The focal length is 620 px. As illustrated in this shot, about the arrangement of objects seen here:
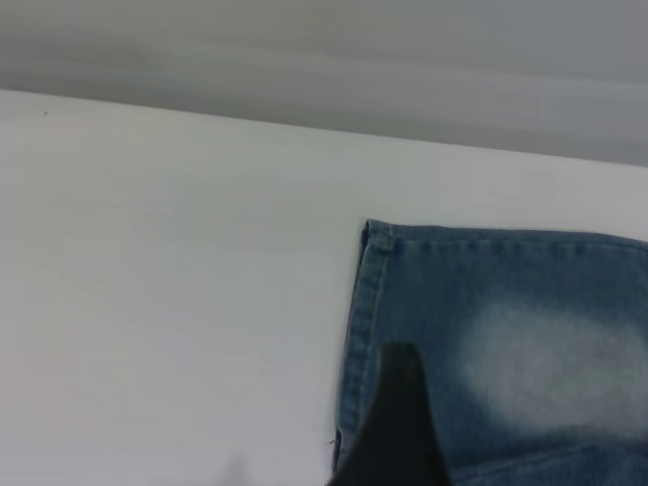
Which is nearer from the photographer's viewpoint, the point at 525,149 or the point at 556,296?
the point at 556,296

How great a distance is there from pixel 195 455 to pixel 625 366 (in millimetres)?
309

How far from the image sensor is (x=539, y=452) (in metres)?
0.416

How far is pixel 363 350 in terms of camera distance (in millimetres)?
439

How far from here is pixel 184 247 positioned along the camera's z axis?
0.459 m

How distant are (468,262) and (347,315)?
0.104 m

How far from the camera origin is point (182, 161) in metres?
0.492

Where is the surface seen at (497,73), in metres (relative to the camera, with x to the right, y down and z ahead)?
(0.140, -0.149, 0.523)

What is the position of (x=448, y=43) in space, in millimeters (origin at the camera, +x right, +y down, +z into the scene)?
(93, -165, 495)

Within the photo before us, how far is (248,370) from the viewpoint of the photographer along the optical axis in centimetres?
42.5

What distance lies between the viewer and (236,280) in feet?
1.486

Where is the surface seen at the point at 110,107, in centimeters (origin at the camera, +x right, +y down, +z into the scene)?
(-17.7, -11.6, 50.5)

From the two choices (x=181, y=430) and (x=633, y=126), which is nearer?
(x=181, y=430)

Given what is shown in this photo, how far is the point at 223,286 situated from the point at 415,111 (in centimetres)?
24.7

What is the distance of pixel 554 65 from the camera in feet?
1.685

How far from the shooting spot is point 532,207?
0.517 m

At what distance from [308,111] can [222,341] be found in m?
0.241

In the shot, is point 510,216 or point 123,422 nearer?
point 123,422

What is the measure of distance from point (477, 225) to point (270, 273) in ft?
0.567

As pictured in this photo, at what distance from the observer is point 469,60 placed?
51.1 centimetres

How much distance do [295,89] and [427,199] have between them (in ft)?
0.504
